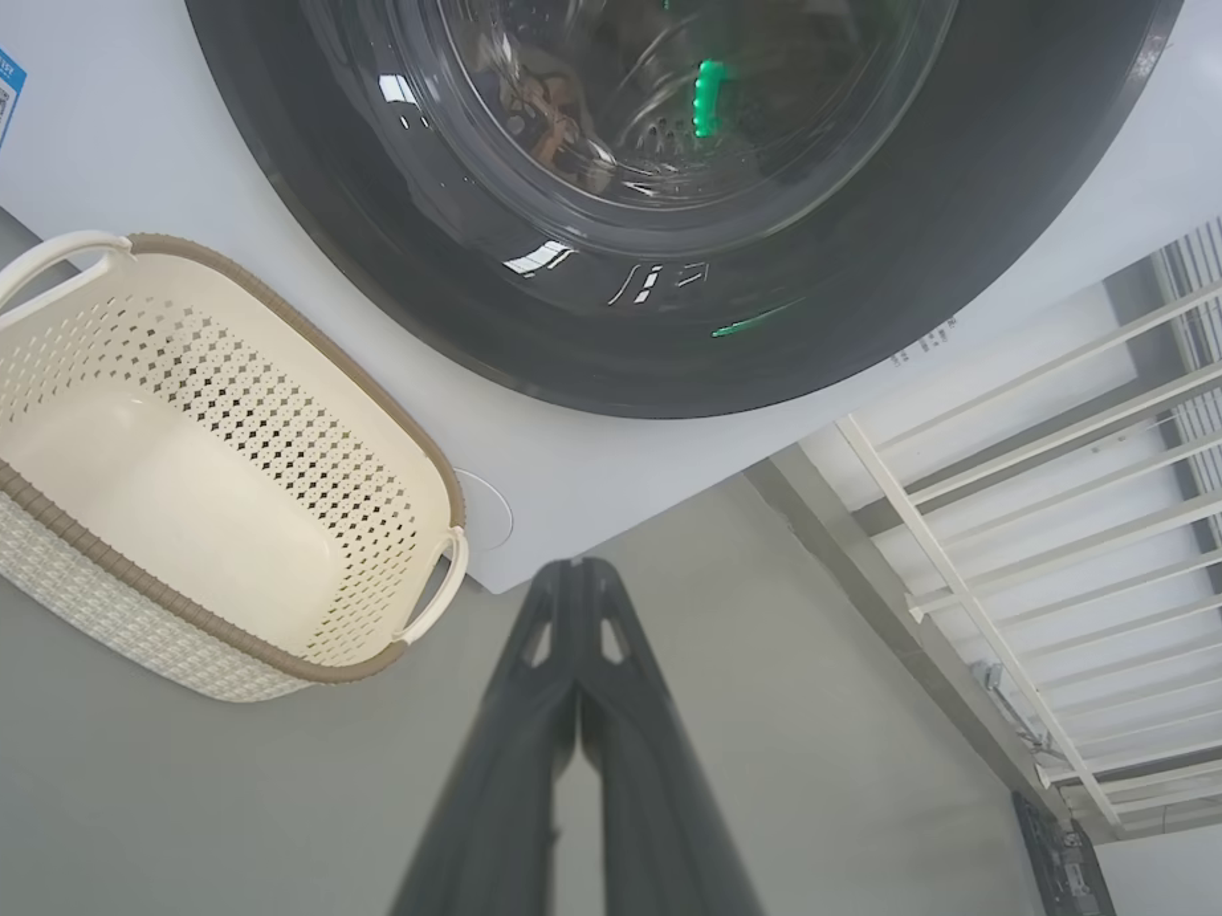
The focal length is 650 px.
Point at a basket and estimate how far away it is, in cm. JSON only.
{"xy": [203, 492], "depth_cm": 48.7}
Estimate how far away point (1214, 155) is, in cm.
32.3
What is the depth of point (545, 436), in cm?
49.9
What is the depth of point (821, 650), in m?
1.296
